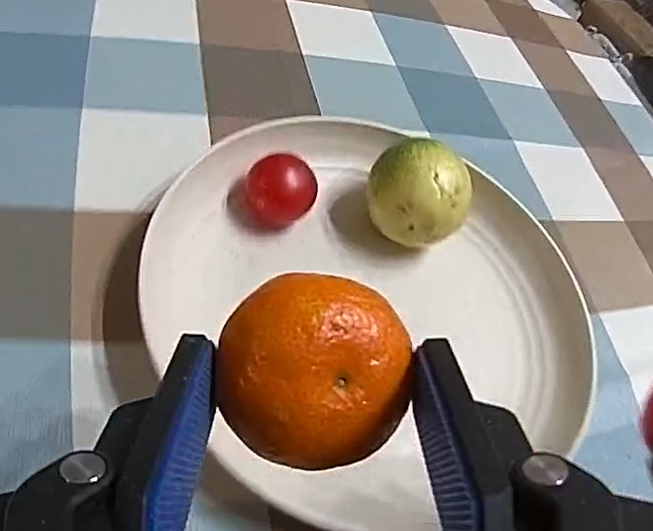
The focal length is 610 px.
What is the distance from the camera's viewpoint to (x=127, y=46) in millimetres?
355

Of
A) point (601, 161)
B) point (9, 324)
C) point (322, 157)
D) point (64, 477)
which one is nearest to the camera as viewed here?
point (64, 477)

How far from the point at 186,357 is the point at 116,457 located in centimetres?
2.8

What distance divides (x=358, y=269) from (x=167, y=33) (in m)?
0.209

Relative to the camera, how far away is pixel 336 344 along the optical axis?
10.9cm

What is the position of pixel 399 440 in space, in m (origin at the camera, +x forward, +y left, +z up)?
(0.260, -0.032, -0.077)

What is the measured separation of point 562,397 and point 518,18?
42.0 cm

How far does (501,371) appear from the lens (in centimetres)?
29.3

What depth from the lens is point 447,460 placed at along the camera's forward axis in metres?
0.089

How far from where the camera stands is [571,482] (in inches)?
2.86

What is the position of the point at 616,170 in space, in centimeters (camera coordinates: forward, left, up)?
(44.5, -23.3, 7.1)

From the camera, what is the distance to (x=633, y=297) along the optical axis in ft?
1.194

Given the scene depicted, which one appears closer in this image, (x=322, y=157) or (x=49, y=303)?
(x=49, y=303)

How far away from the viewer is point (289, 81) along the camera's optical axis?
38.2 centimetres

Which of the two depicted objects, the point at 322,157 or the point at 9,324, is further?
the point at 322,157

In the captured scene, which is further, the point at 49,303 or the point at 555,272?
the point at 555,272

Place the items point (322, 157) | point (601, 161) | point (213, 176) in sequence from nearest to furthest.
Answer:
point (213, 176) < point (322, 157) < point (601, 161)

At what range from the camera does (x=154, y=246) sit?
0.249 meters

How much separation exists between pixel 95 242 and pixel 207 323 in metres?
0.067

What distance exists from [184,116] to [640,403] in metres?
0.312

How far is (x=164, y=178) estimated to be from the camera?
0.306m

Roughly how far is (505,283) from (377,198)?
0.090m

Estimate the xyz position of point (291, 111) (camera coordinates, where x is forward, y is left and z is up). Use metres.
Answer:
(0.365, 0.021, 0.094)
